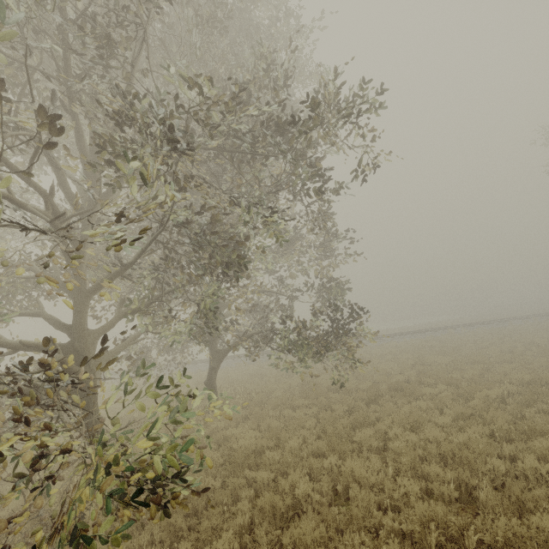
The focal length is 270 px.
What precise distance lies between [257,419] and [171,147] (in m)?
9.67

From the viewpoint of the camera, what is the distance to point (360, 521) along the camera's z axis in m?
4.64

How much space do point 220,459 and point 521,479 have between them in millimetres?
6564

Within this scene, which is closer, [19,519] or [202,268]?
[19,519]

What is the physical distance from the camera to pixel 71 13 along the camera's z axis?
6.73 m

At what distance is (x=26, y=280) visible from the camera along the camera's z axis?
8094 mm

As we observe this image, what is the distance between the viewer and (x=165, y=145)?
5.76 m

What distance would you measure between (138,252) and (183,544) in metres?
5.57

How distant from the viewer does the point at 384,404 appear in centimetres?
990

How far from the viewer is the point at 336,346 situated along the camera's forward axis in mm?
10352

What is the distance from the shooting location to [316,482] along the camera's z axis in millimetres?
5969

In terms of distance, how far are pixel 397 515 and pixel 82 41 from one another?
32.3 ft

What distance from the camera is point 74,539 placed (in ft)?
7.77

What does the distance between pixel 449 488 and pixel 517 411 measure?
514cm

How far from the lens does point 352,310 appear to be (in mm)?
10461

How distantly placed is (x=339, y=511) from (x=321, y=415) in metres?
4.28

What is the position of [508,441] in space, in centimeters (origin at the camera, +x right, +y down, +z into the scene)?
(600, 428, 705)

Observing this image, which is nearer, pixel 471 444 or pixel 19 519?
pixel 19 519

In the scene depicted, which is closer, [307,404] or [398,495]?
[398,495]

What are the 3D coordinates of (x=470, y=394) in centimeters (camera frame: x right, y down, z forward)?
(707, 432, 990)

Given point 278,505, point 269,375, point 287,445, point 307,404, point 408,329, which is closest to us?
point 278,505

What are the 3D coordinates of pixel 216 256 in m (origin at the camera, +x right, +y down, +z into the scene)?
(-1.31, -0.42, 6.23)

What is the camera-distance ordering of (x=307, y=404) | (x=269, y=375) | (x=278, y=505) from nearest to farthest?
(x=278, y=505) → (x=307, y=404) → (x=269, y=375)
